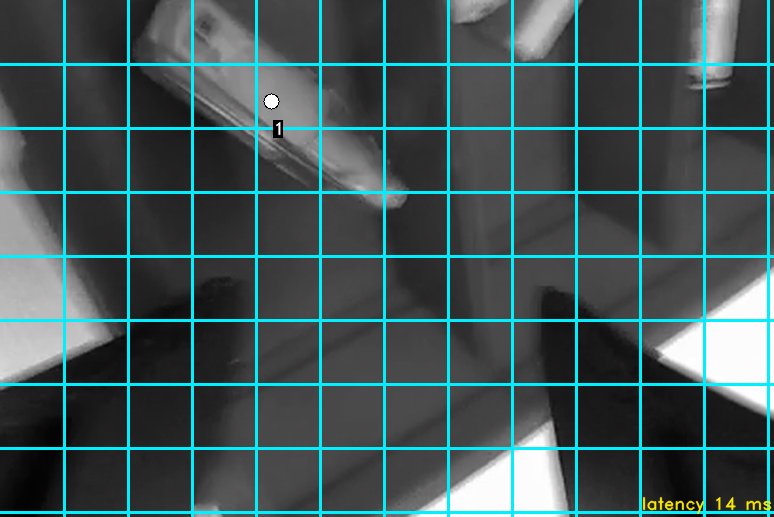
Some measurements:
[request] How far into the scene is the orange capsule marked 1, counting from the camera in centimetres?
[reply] From the lens, the orange capsule marked 1 is about 18.9 cm away.
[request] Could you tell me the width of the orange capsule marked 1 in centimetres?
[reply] Side to side, the width of the orange capsule marked 1 is about 2.5 cm.
